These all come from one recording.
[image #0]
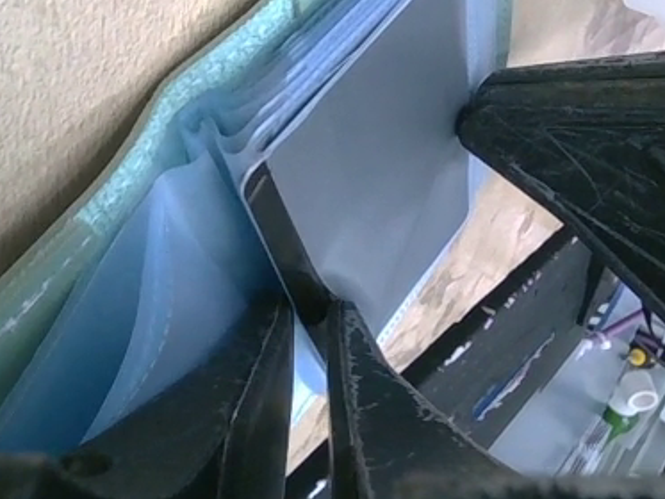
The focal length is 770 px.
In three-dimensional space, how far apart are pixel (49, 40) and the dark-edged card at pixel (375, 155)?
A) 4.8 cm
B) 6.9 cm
B

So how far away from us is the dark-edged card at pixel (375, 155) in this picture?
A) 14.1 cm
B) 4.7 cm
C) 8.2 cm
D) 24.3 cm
A

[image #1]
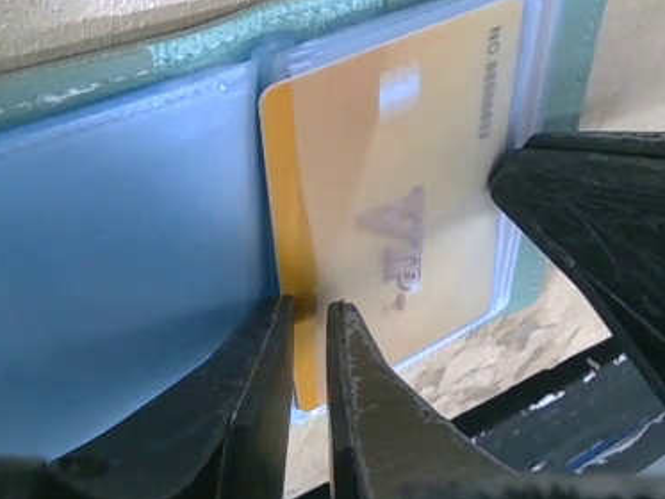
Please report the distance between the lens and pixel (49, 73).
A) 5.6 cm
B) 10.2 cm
B

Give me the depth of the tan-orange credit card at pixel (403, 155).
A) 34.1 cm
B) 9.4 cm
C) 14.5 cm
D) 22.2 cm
C

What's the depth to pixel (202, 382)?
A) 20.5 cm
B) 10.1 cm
B

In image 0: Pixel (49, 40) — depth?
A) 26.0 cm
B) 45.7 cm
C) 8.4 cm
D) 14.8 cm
C

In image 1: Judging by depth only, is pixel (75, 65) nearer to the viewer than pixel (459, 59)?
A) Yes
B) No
A

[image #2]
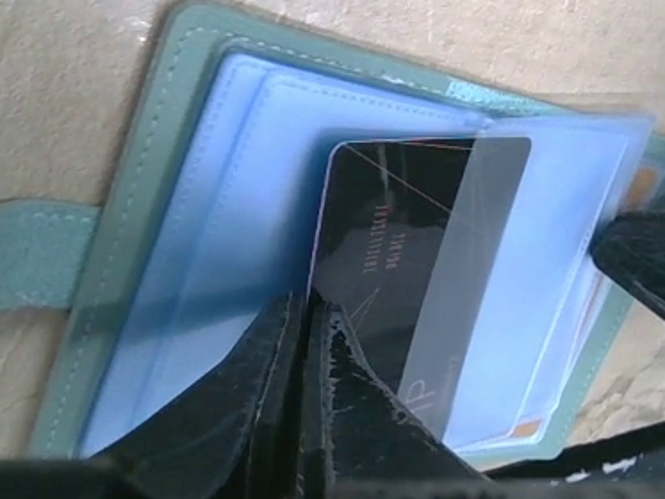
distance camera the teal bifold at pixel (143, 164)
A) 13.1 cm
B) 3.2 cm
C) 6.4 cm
A

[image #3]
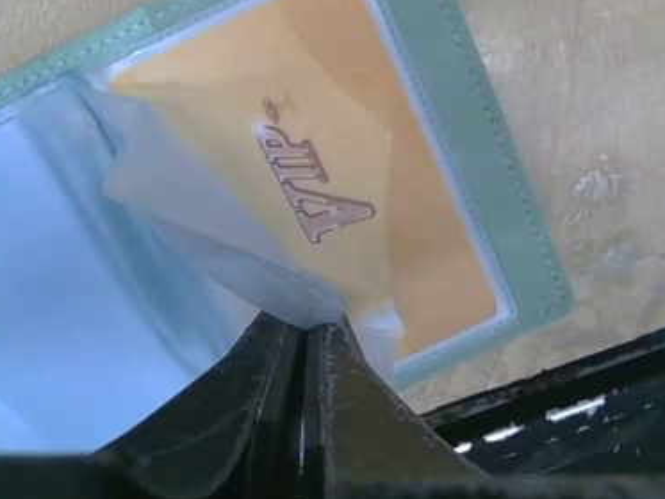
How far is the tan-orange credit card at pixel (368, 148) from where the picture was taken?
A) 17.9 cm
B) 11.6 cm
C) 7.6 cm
A

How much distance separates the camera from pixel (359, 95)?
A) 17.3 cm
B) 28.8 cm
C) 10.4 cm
A

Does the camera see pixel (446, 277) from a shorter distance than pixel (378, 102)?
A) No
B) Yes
A

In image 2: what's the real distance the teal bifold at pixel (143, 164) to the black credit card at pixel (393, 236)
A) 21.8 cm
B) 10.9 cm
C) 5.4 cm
C

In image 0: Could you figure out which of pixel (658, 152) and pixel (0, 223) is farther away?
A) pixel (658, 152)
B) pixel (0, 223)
A

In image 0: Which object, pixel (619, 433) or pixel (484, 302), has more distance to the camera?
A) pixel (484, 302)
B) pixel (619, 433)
B

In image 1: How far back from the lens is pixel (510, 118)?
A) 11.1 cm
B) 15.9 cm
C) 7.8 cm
B

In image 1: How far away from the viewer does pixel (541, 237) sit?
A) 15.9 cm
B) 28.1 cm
A

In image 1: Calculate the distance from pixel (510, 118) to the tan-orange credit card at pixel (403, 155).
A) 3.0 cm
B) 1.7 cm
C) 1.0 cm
A

